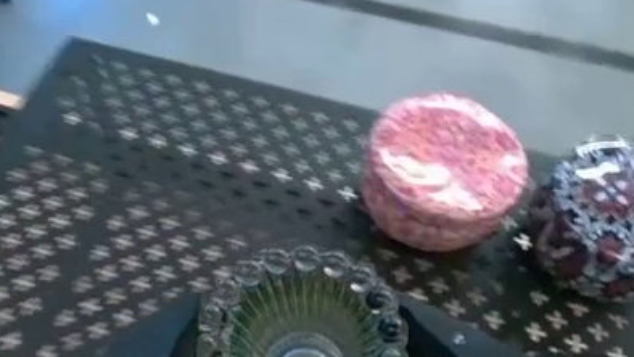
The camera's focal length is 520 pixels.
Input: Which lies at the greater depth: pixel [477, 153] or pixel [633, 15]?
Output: Pixel [633, 15].
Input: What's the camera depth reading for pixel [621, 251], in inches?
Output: 7.8 inches.
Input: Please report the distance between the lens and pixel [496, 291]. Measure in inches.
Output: 8.9 inches.
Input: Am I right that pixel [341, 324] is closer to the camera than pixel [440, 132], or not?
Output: Yes.
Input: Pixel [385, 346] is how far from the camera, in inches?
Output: 3.7 inches.
